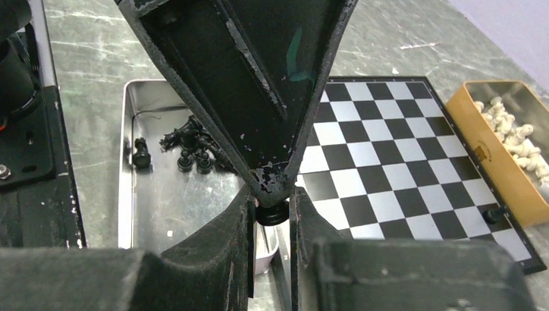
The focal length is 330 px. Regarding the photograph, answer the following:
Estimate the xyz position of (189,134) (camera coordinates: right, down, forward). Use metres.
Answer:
(-0.084, -0.021, 0.333)

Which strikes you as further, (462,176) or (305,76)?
(462,176)

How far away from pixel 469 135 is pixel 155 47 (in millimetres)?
427

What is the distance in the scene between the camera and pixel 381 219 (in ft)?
1.053

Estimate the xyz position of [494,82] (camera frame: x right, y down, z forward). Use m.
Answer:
(0.306, -0.102, 0.439)

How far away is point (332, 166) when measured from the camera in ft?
1.140

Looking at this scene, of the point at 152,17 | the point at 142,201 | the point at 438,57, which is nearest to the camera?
the point at 152,17

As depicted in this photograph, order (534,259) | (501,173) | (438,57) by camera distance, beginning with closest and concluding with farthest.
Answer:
(534,259) → (501,173) → (438,57)

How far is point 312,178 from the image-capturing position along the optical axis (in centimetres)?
33.4

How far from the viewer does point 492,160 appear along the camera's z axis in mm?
381

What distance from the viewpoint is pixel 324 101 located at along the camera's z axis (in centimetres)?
40.0

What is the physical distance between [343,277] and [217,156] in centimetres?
31.0

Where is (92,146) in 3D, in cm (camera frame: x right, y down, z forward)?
(-17.8, -0.9, 33.0)

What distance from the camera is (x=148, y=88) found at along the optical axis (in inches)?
13.07

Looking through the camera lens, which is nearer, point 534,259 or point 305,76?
point 305,76

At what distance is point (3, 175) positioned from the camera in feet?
0.929

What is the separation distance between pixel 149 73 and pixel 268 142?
330mm

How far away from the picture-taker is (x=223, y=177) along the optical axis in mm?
334

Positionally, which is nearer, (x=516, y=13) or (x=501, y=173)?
(x=501, y=173)

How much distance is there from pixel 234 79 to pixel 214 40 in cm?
1.3

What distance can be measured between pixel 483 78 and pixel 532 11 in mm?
153

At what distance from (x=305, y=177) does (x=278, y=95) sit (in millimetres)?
228

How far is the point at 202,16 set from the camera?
9.6 cm
